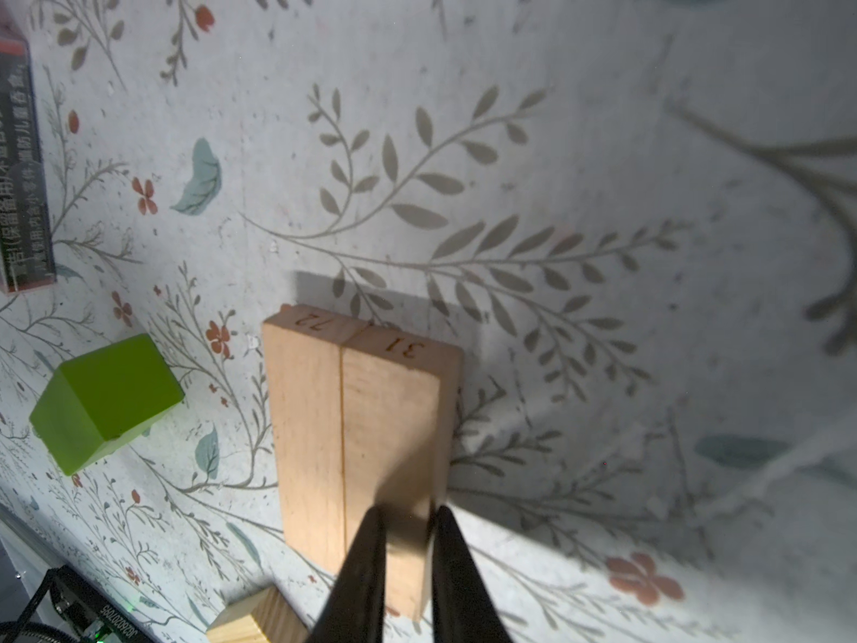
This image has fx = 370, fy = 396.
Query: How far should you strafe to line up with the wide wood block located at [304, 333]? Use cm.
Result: Approximately 2.4 centimetres to the left.
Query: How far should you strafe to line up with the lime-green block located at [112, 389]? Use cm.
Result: Approximately 10.5 centimetres to the left.
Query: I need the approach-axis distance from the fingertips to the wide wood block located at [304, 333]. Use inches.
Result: Looks like 0.6 inches.
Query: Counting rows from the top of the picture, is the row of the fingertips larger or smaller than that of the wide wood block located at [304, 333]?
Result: The row number is larger for the fingertips.
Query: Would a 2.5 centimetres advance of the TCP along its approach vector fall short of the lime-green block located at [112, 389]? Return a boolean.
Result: true
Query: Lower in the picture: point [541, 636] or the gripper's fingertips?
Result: In the picture, point [541, 636] appears lower than the gripper's fingertips.
